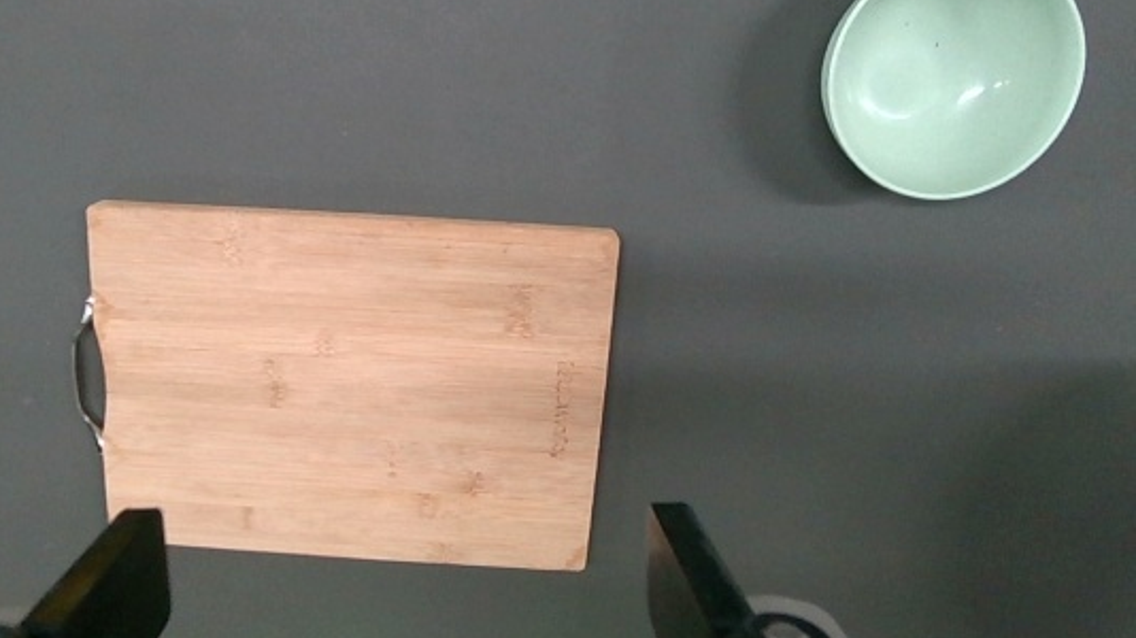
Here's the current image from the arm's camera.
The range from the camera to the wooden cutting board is 534 mm.
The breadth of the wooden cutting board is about 323 mm.
